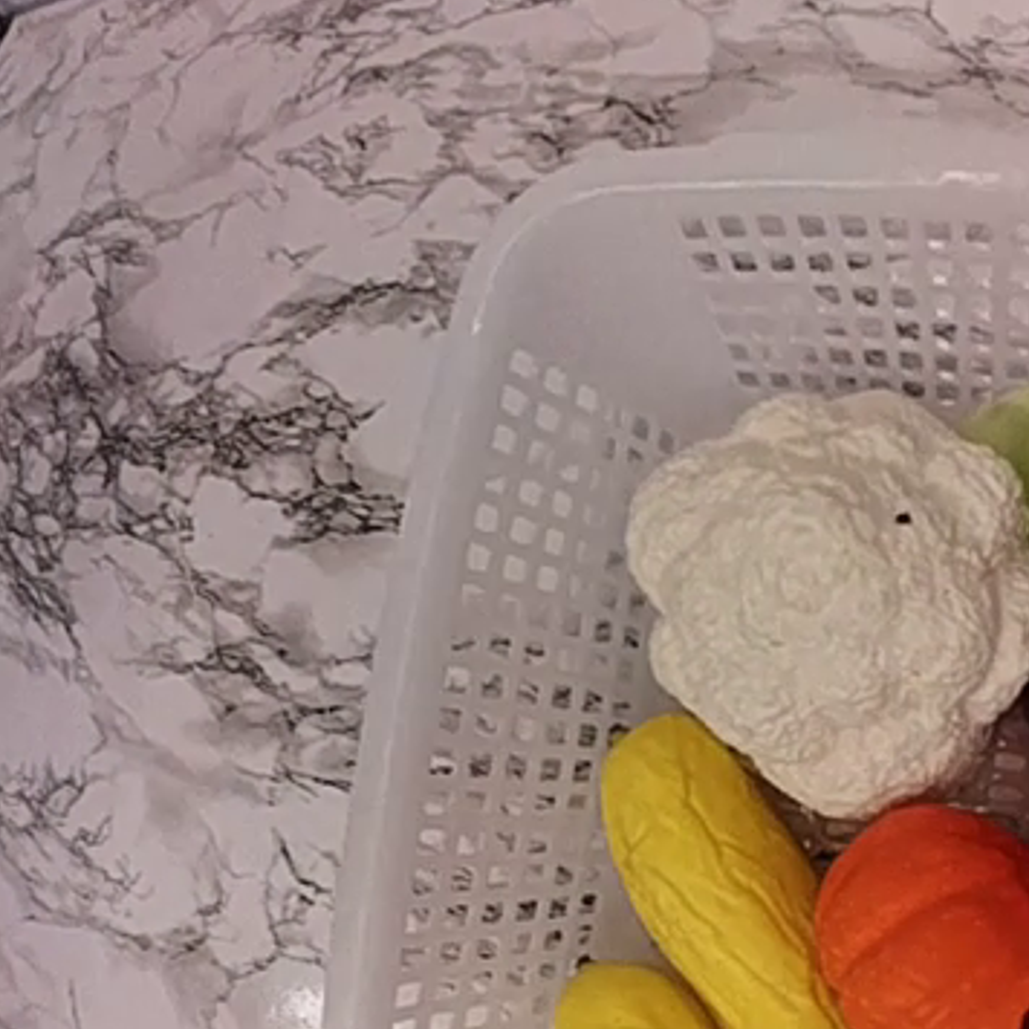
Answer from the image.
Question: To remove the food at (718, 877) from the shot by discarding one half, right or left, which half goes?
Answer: right

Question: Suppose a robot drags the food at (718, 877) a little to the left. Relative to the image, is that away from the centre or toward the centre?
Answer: toward the centre

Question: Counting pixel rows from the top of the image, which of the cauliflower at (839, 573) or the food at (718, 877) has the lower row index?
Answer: the cauliflower

